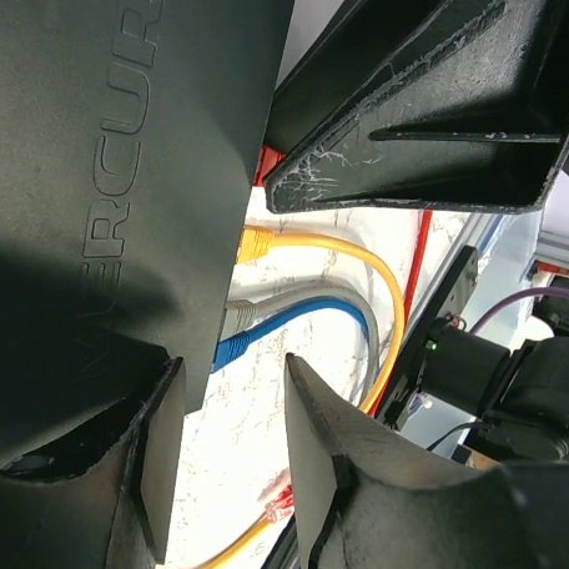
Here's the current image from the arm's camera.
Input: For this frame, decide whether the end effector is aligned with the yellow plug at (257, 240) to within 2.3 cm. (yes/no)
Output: yes
